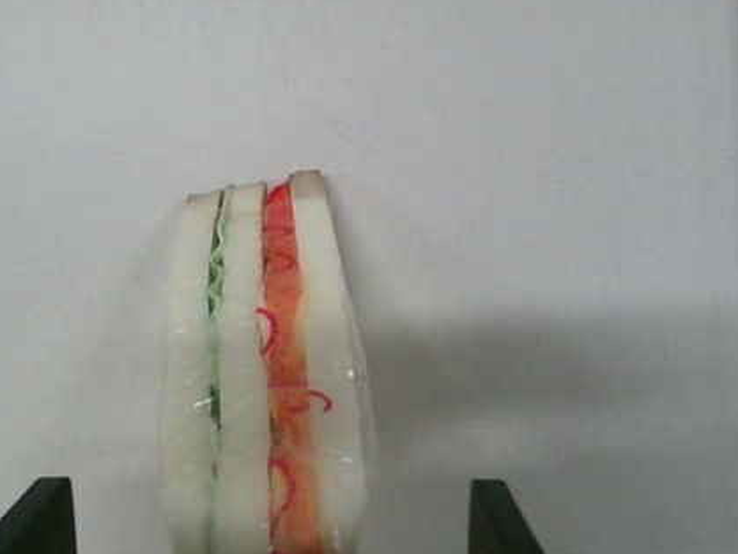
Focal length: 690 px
the sandwich from fingertips, gripper axes - 4 millimetres to the left; 18 millimetres up; 1 millimetre back
the tray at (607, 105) lateral offset from the gripper axis - 107 millimetres to the right
gripper line to the tray, vertical (wrist cam) - 96 millimetres up
